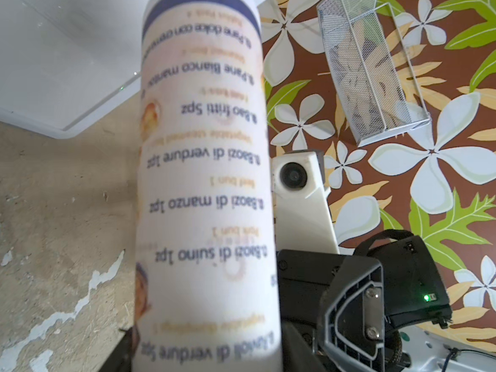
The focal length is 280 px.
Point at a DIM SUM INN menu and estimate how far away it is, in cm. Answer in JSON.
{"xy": [206, 332], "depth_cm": 6.8}
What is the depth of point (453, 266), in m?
0.578
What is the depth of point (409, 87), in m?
0.600
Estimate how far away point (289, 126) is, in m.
0.694
